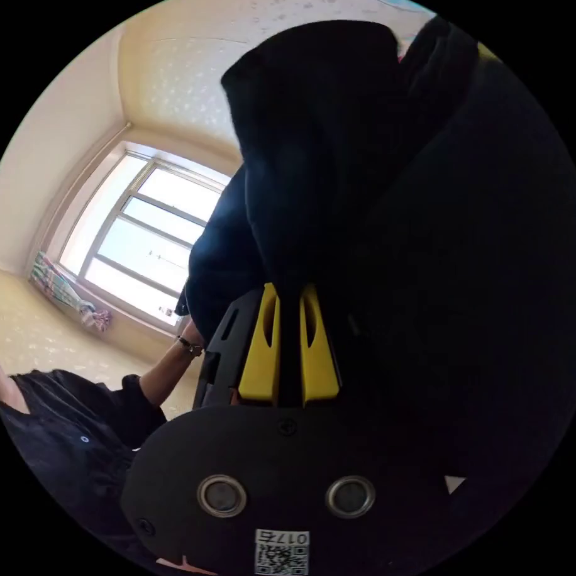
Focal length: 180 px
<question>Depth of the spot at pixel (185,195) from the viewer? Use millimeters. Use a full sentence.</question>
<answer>The distance from the camera to the spot at pixel (185,195) is 1708 millimeters.</answer>
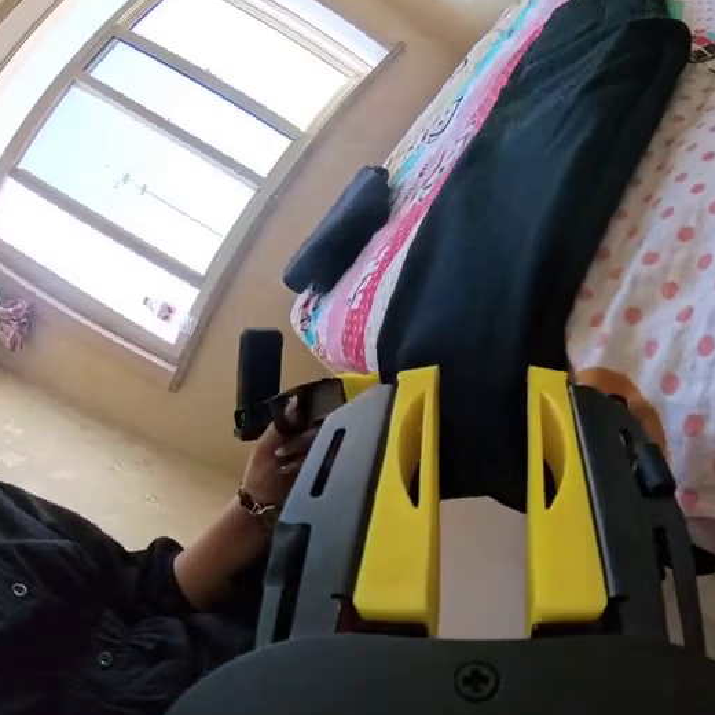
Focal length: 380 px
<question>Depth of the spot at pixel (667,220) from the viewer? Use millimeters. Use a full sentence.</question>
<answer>The distance from the camera to the spot at pixel (667,220) is 146 millimeters.</answer>
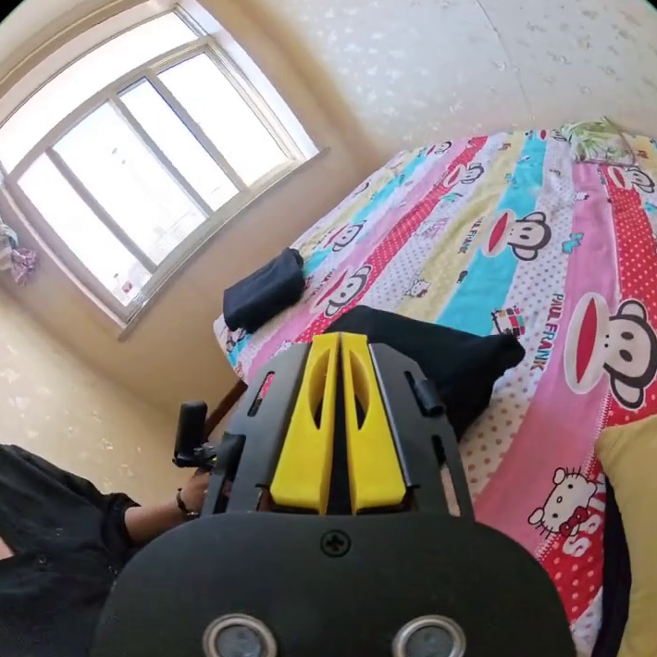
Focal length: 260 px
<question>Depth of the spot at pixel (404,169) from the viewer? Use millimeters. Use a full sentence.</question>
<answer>The distance from the camera to the spot at pixel (404,169) is 1233 millimeters.</answer>
